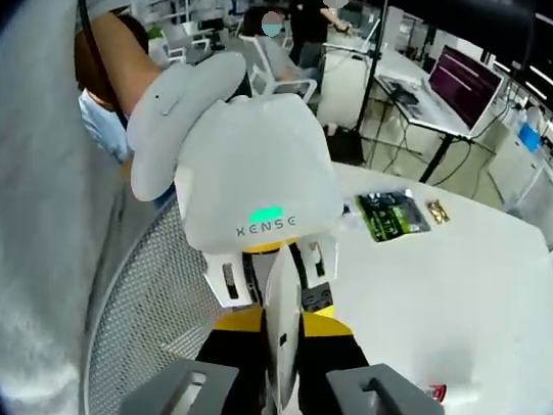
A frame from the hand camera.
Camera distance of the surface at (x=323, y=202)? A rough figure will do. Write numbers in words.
Sixty-seven millimetres.
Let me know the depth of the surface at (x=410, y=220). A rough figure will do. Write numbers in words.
Three hundred ninety-nine millimetres.
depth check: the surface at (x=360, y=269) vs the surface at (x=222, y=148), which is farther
The surface at (x=360, y=269).
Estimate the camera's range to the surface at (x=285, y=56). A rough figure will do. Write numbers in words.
One thousand one hundred sixty-seven millimetres.
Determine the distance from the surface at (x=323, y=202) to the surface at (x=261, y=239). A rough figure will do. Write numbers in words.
Twenty-two millimetres.
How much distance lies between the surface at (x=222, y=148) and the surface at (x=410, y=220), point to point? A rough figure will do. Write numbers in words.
Four hundred fifty-four millimetres.
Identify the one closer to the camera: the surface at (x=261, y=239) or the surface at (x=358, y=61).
The surface at (x=261, y=239).
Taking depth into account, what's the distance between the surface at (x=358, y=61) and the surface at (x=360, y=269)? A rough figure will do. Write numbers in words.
One thousand five hundred eighty-two millimetres.
